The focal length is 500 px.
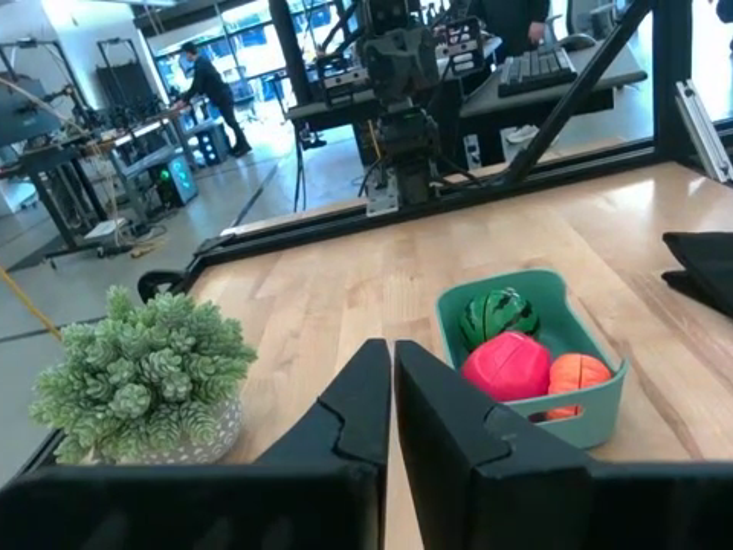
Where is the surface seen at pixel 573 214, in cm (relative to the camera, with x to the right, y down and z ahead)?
(25.6, -7.4, 62.0)

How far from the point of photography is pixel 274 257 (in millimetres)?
746

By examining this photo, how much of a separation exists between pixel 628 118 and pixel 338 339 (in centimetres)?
71.2

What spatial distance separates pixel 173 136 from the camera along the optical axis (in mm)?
4582

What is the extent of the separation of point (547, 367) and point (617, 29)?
20.83 inches

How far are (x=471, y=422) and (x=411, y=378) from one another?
0.065 ft

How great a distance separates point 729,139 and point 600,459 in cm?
60.4

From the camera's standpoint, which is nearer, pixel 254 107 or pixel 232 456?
pixel 232 456

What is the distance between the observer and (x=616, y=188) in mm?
657

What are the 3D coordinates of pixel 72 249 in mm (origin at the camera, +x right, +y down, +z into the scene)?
(-2366, -202, 3875)

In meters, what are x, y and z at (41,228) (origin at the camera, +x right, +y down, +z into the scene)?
(-3.184, -0.456, 4.708)

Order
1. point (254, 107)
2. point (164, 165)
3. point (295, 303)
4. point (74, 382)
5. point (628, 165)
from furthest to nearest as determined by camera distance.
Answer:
point (254, 107), point (164, 165), point (628, 165), point (295, 303), point (74, 382)

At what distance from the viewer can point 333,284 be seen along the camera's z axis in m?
0.62

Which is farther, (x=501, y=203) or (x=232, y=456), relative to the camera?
(x=501, y=203)

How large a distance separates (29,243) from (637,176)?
5040 millimetres

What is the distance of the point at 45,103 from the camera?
3504 mm

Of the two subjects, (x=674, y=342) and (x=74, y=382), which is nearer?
(x=74, y=382)

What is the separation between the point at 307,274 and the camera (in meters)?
0.67

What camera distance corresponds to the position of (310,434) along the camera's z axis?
65 millimetres

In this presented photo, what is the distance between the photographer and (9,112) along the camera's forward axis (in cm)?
346.8

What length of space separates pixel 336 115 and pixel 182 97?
3.89 metres

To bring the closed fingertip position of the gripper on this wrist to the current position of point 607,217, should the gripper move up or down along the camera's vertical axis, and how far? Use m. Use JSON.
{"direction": "up", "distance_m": 0.088}

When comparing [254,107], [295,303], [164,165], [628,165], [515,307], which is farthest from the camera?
[254,107]

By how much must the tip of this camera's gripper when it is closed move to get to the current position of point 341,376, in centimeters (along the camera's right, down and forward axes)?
(-1.1, -0.2, -2.4)

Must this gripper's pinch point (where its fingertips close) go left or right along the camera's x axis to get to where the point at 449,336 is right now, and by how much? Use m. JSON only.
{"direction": "right", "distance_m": 0.059}

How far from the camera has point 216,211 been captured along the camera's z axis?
4046 millimetres

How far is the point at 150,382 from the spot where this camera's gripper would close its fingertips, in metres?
0.26
